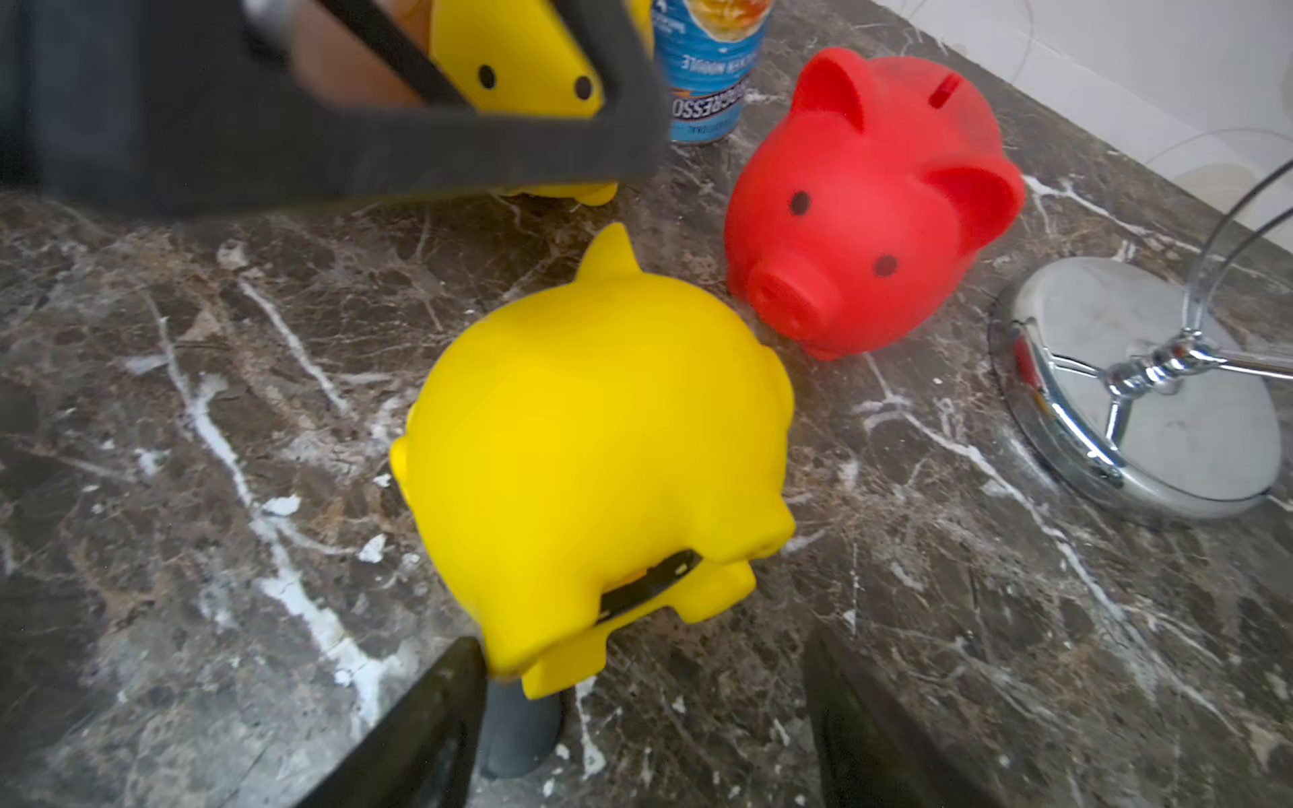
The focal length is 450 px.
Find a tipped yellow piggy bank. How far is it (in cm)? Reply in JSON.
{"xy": [593, 433], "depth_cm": 10.0}
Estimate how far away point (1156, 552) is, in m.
0.221
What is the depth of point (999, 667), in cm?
19.0
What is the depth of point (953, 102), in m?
0.159
